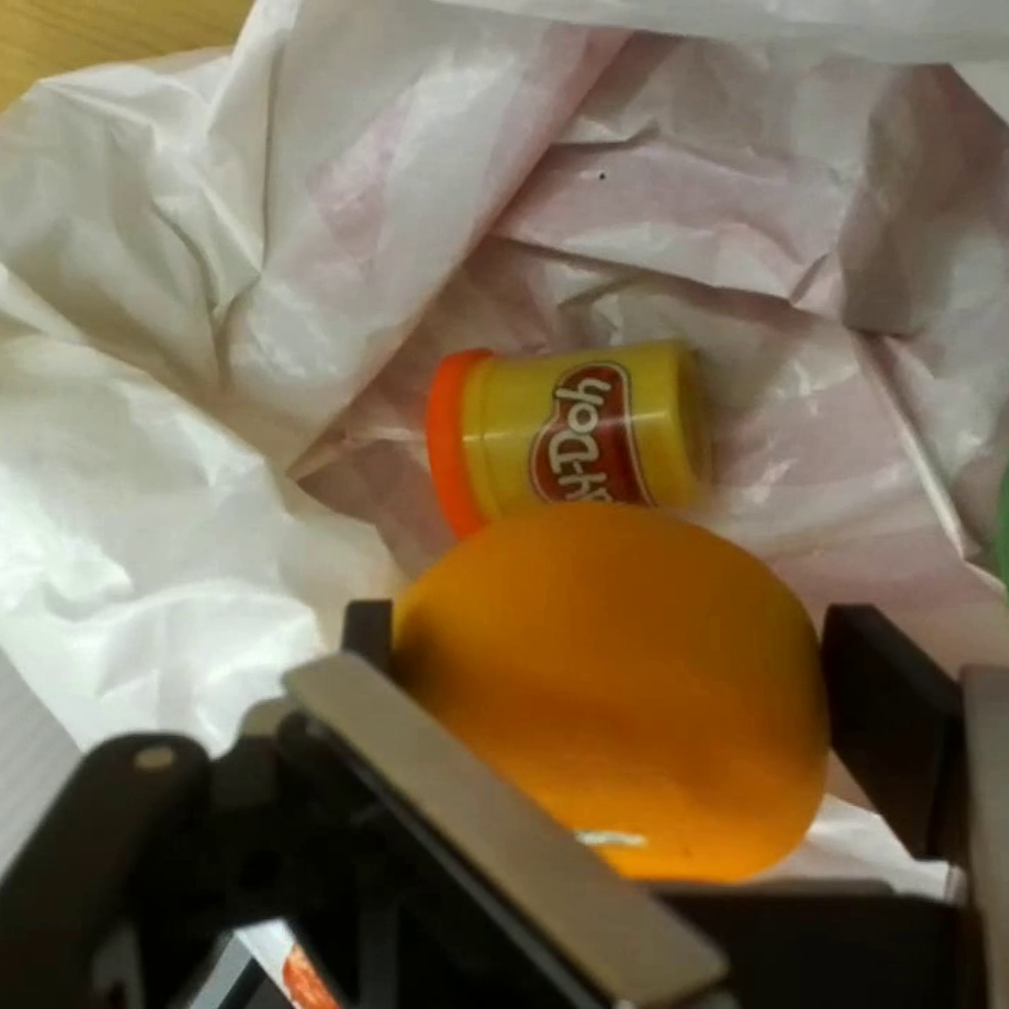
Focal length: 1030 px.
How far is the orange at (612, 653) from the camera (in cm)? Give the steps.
True span ≈ 6.1 cm
Edge pixels: (470, 538), (813, 815)
Span in pixels = √((813 − 470)² + (815 − 538)²) = 441 px
Depth = focal length × true span / span in pixels = 1030 × 6.1 / 441 = 14.2 cm
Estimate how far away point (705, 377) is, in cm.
23.9
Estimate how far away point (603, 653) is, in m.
0.14
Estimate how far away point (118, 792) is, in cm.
10.3
